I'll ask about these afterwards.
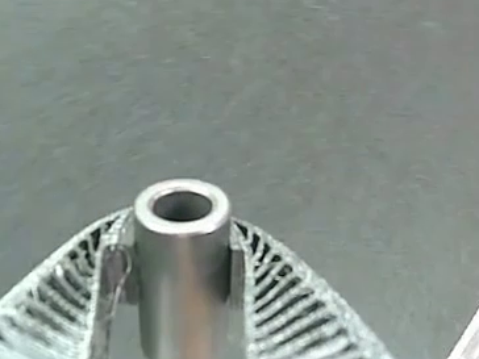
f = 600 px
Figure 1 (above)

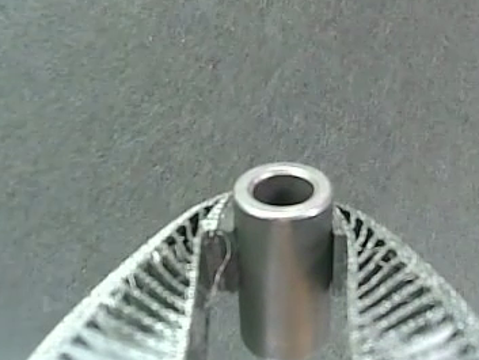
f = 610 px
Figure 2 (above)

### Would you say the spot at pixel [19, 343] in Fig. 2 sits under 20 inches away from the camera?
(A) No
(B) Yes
B

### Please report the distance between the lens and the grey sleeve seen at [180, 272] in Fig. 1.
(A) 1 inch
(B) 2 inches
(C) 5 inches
C

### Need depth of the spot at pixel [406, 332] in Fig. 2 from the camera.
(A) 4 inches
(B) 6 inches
A

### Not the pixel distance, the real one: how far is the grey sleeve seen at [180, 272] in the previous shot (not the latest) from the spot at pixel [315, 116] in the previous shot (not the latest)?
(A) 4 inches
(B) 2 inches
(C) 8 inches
C

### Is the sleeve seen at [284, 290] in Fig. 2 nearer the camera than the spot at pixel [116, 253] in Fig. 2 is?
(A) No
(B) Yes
B

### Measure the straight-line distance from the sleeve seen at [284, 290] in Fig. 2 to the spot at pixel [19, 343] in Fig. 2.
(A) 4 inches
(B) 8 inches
A

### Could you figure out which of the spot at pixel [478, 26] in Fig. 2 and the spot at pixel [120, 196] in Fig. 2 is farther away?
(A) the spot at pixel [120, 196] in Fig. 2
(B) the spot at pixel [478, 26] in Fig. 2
B

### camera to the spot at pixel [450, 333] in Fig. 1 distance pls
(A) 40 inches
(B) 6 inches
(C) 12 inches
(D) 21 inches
C

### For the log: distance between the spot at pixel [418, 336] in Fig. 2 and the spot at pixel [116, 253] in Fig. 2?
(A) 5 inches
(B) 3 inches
A

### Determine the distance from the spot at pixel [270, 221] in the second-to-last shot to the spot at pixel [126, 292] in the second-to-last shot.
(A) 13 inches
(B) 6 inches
B

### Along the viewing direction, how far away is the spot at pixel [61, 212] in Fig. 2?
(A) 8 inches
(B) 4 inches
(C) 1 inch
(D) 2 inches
A

